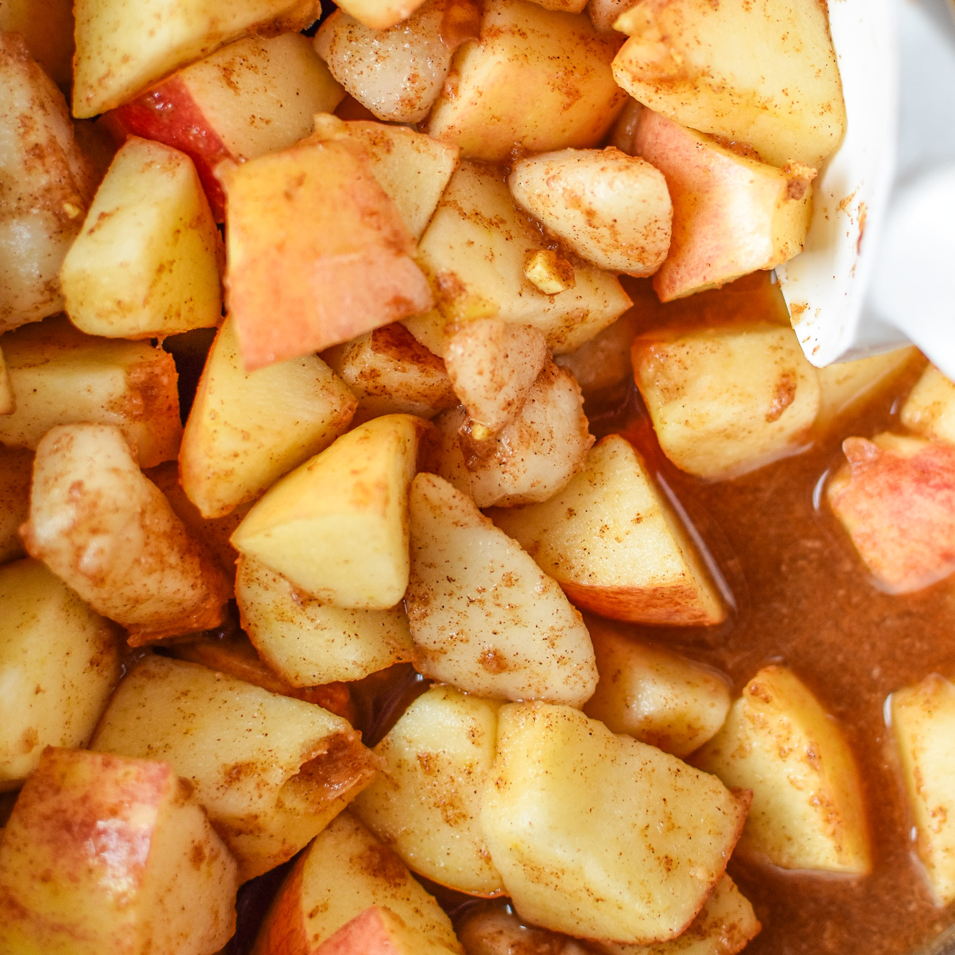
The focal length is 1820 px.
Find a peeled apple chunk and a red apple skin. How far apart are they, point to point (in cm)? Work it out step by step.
Peeled apple chunk: pixel (240, 754), depth: about 24.7 cm
Red apple skin: pixel (919, 510), depth: about 26.7 cm
Gap in the image plane: about 10.1 cm
Depth gap = 26.7 - 24.7 = 2.0 cm
Total distance = sqrt(gap in the image plane^2 + depth gap^2) = sqrt(10.1^2 + 2.0^2) = 10.3 cm
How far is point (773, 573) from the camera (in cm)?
27.7
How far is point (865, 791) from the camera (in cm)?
27.2
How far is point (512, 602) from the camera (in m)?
0.253
